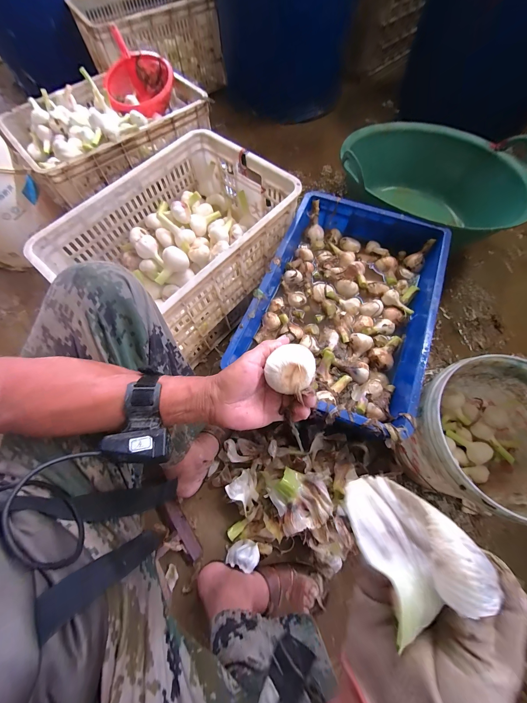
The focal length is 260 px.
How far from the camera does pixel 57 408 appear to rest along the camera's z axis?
10.64 inches

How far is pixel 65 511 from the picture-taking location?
12.15 inches

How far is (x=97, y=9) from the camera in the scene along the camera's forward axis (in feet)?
3.989

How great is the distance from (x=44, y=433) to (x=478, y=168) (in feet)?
4.100

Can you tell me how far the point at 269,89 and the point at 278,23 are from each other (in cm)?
22.5

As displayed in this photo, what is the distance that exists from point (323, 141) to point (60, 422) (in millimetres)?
1398

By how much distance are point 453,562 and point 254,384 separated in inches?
8.40

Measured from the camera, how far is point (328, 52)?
44.80 inches

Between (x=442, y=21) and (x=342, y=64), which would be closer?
(x=442, y=21)

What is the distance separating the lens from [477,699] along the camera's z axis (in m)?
0.135

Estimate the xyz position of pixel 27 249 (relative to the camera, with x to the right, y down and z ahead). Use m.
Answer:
(-0.480, -0.207, 0.532)

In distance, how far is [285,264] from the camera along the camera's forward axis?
0.649m

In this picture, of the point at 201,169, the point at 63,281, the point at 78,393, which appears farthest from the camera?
the point at 201,169

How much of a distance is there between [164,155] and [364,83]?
4.124ft

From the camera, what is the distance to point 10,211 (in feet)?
2.445

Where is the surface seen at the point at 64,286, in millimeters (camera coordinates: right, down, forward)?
(-238, -78, 314)

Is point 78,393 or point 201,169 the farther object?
point 201,169

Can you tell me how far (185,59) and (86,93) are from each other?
69.9 cm

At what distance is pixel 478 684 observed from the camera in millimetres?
137

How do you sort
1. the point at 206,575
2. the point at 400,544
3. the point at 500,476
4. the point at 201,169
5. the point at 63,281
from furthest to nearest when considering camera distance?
the point at 201,169
the point at 500,476
the point at 206,575
the point at 63,281
the point at 400,544

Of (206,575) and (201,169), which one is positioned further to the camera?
(201,169)

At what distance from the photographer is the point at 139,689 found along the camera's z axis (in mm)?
262

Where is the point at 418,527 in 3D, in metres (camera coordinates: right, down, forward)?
(0.100, 0.114, 0.169)
